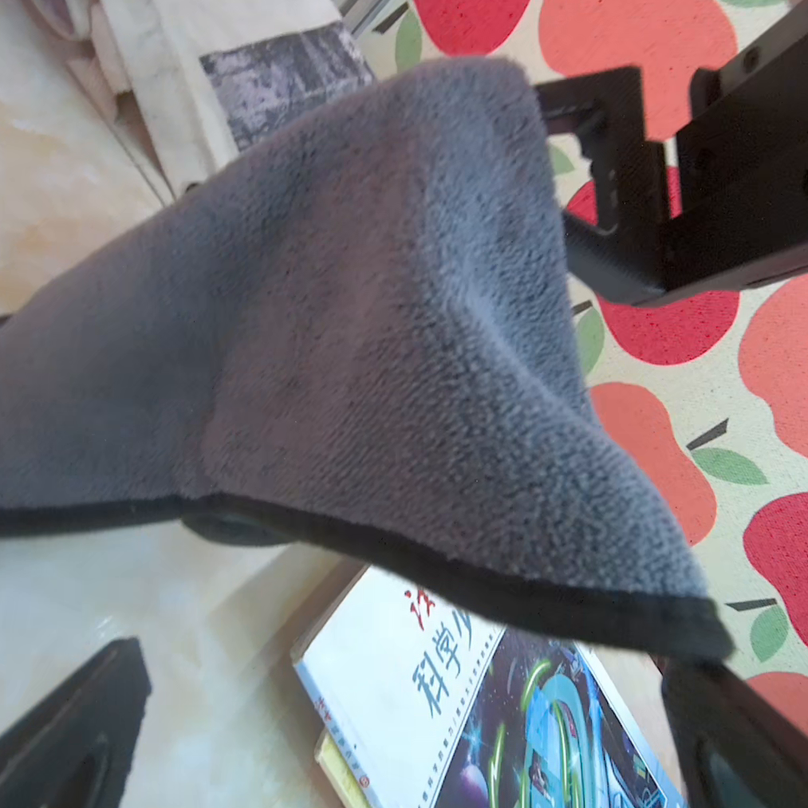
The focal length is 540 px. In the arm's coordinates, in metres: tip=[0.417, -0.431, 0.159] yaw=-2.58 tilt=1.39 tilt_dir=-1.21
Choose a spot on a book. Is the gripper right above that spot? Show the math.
Book: at (474, 717)
Going straight down, the gripper lands at: (58, 792)
Gap right in the picture ≈ 0.166 m
Gap up in the picture ≈ 0.046 m
Picture right, in the arm's axes = (cos(yaw), sin(yaw)) = (cos(-2.58), sin(-2.58)) = (-0.846, -0.533)
Picture up, in the arm's axes = (-sin(yaw), cos(yaw)) = (0.533, -0.846)
Move = gap right × picture right + gap up × picture up = 0.166 × (-0.846, -0.533) + 0.046 × (0.533, -0.846) = (-0.116, -0.127) m
Target = tip + move = (0.417, -0.431) + (-0.116, -0.127) = (0.301, -0.558) m
Distance to move = √((-0.116)² + (-0.127)²) = 0.172 m
Lined up (within 0.02 m)? 0.172 ≥ 0.02, so no
